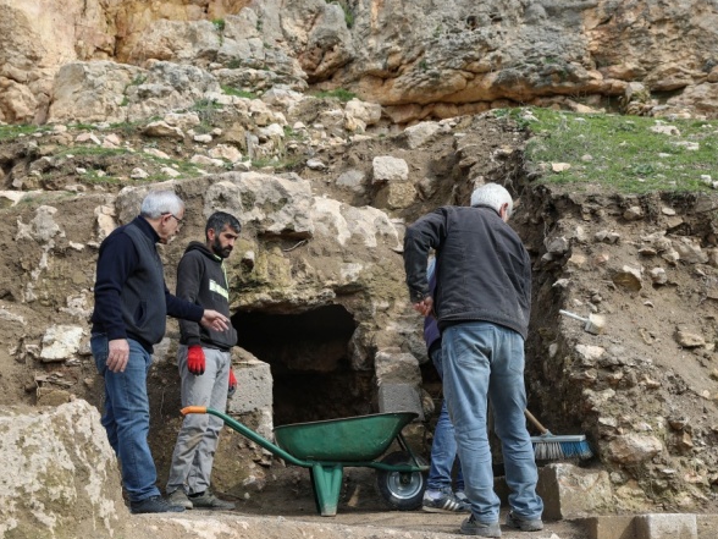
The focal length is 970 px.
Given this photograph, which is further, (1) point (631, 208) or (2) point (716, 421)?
(1) point (631, 208)

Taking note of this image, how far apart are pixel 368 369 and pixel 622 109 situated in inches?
323

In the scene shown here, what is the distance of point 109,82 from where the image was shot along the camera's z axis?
41.4ft

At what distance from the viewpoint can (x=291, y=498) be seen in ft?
21.3

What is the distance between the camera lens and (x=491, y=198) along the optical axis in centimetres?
522

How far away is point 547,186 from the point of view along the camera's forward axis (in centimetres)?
719

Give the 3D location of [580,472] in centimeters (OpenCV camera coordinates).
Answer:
(122, 112, 539)

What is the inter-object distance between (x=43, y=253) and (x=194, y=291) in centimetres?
181

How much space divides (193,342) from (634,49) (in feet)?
34.1

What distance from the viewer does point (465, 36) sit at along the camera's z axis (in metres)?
14.3

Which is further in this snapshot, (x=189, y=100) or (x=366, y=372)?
(x=189, y=100)

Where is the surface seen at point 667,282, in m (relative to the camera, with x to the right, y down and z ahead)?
(2.05, 0.09, 6.57)

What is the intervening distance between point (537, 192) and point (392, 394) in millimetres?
1849

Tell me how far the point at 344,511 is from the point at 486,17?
32.5 feet

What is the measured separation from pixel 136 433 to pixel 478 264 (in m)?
1.90

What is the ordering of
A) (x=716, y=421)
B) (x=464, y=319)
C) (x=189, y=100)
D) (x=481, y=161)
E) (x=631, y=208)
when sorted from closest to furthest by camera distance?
(x=464, y=319) → (x=716, y=421) → (x=631, y=208) → (x=481, y=161) → (x=189, y=100)

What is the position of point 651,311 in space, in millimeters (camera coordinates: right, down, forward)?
(1891, 270, 6379)

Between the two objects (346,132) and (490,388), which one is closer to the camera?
(490,388)

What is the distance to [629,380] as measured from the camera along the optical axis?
5732 mm

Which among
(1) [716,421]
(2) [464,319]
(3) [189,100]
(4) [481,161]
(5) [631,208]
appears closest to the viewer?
(2) [464,319]

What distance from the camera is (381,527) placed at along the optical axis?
15.8ft

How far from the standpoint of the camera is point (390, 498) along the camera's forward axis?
5.96m

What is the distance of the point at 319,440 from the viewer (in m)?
5.60
